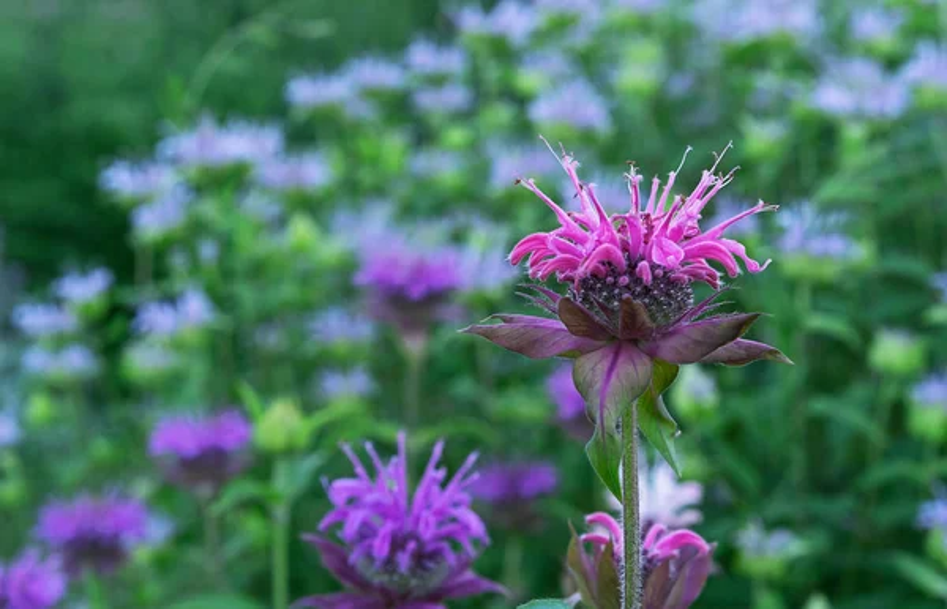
the dark purple petal at pixel (x=534, y=336) len: 26 millimetres.
the dark flower center at pixel (x=641, y=292) len: 23 millimetres.
grip width for the monarda flower head at pixel (x=632, y=292): 59 millimetres.
the lavender blurred flower at pixel (x=221, y=144) actual length: 61 millimetres.
the dark flower center at pixel (x=641, y=292) depth estimate: 302 millimetres.
